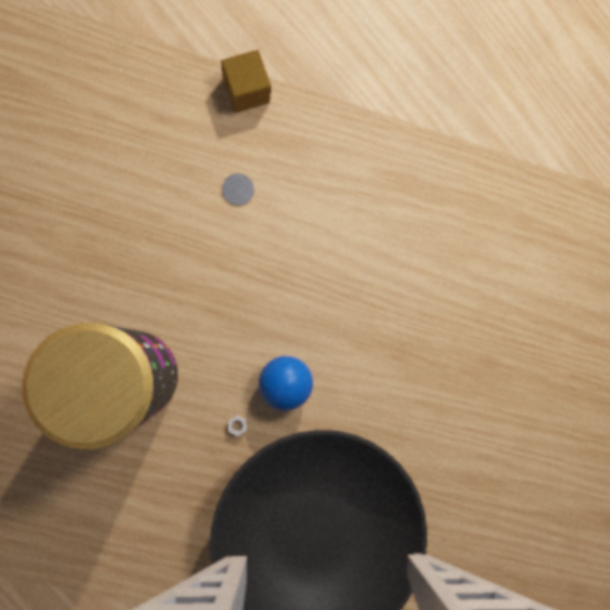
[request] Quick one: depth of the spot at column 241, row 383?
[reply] 411 millimeters
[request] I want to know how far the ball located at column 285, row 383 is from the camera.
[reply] 375 millimeters
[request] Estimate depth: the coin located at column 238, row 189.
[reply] 421 millimeters
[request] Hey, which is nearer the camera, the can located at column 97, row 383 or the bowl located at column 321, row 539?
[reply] The can
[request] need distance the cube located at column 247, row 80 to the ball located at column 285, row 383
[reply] 217 millimeters
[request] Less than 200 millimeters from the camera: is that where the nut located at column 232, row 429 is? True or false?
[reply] False
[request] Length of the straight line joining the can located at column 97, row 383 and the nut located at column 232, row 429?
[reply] 140 millimeters
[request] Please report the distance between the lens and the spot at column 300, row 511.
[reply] 405 millimeters
